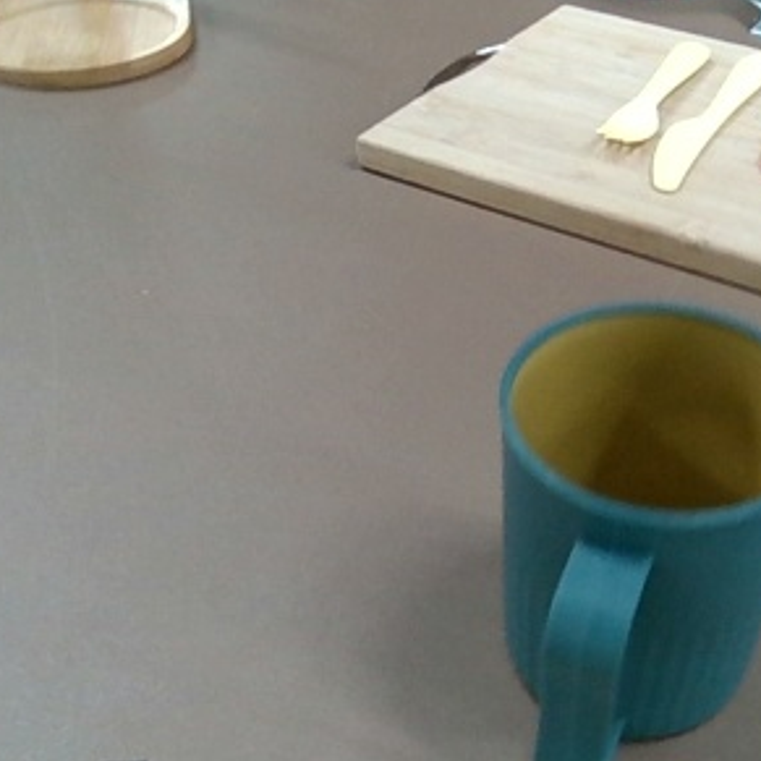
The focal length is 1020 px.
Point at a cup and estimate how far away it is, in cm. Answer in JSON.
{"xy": [660, 524], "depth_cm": 22.5}
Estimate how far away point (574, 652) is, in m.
0.221
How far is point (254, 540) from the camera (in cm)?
34.1
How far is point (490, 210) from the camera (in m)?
0.508
